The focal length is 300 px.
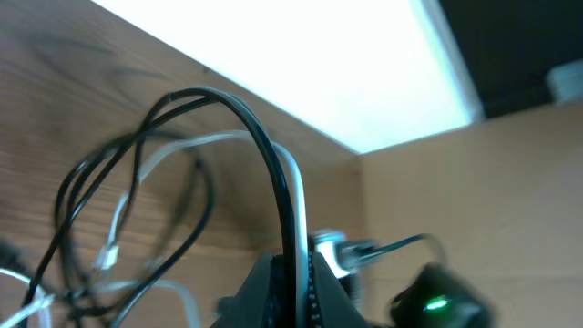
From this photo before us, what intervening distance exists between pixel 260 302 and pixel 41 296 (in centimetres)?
36.9

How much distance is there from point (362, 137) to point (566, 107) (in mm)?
506

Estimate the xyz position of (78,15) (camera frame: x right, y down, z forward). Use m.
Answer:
(-0.292, -0.203, 0.398)

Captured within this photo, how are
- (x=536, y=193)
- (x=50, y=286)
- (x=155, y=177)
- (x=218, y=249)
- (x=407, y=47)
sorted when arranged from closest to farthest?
1. (x=50, y=286)
2. (x=155, y=177)
3. (x=218, y=249)
4. (x=407, y=47)
5. (x=536, y=193)

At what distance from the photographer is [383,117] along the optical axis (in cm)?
80.6

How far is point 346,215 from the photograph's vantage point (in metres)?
0.877

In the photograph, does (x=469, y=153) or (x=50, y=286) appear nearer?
(x=50, y=286)

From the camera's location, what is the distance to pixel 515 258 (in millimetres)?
719

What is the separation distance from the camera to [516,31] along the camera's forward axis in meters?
0.542

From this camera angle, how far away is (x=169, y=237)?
1.417ft

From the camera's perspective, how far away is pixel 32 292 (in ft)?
0.988

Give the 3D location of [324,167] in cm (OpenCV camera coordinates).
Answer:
(8.8, 0.8, 83.7)

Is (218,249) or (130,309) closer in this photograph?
(130,309)

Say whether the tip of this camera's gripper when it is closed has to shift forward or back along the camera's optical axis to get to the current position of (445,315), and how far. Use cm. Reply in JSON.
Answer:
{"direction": "forward", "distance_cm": 13.6}

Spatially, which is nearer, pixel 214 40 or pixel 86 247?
pixel 86 247

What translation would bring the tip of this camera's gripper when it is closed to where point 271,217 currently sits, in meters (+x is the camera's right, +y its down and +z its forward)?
(-0.046, 0.076, 0.519)

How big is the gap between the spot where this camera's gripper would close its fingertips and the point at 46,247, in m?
0.354

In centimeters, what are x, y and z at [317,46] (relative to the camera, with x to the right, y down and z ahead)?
(4.3, -21.2, 53.3)

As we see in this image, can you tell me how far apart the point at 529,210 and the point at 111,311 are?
2.899 feet

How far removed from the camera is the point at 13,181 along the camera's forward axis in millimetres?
309

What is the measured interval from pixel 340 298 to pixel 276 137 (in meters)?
0.633

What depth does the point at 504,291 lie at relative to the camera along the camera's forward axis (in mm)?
717

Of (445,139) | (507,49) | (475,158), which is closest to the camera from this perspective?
(507,49)

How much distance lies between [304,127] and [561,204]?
639mm

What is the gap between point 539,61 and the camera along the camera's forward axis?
628 millimetres

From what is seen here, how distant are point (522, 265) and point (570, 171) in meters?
0.249

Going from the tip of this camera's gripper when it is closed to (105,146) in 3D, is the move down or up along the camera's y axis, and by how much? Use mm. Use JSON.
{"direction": "up", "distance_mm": 58}
